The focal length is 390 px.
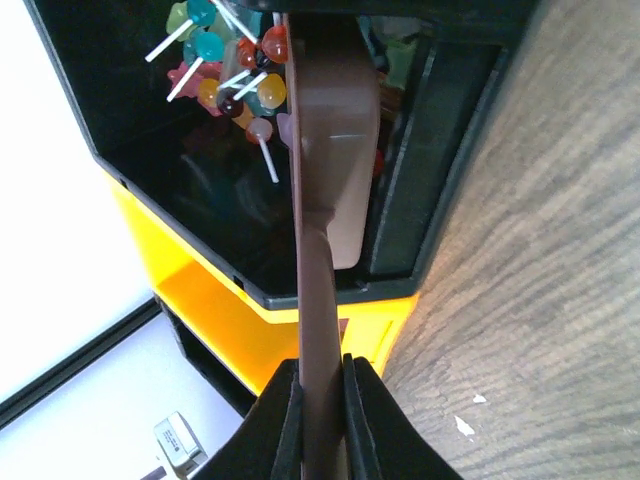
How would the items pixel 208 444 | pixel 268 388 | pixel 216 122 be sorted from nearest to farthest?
1. pixel 268 388
2. pixel 216 122
3. pixel 208 444

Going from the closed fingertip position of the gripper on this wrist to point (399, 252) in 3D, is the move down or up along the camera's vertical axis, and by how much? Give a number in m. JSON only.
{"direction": "up", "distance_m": 0.030}

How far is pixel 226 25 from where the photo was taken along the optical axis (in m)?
0.183

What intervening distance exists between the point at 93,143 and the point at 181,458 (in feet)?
0.829

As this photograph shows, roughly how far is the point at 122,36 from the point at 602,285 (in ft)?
0.764

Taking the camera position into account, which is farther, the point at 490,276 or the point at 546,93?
the point at 490,276

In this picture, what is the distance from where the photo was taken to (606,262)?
0.448ft

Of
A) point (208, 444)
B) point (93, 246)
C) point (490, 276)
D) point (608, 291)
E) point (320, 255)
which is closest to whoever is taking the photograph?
point (320, 255)

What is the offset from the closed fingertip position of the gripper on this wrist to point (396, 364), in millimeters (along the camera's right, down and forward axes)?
(54, 54, 180)

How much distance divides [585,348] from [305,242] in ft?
0.453

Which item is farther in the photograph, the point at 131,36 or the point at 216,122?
the point at 216,122

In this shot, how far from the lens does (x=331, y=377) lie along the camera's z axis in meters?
0.077

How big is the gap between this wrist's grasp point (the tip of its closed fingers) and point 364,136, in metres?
0.063

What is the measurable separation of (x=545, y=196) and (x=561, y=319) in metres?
0.058

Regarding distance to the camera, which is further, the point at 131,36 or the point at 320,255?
the point at 131,36

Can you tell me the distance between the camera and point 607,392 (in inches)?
6.57

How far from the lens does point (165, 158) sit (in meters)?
0.209

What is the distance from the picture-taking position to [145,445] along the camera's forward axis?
69.0 centimetres

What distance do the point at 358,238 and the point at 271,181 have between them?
3.21 inches

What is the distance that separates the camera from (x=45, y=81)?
0.386 m

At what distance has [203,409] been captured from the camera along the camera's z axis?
0.739 meters

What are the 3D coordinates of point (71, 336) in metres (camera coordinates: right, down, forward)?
(-0.446, 0.175, 0.699)

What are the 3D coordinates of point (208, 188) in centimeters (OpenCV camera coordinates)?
(-5.5, -2.6, 19.6)

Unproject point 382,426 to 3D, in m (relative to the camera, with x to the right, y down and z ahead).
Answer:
(0.010, 0.029, 0.061)

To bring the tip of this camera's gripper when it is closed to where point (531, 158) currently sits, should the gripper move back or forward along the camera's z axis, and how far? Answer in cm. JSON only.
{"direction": "forward", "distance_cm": 3.9}

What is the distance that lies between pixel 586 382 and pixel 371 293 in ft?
0.356

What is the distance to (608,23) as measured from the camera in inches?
4.02
